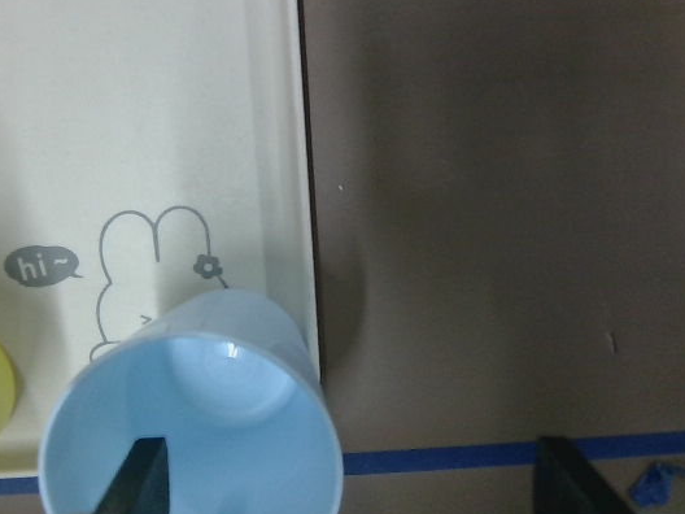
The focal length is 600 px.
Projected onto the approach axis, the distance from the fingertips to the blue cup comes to 55 mm.
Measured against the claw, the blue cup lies left.
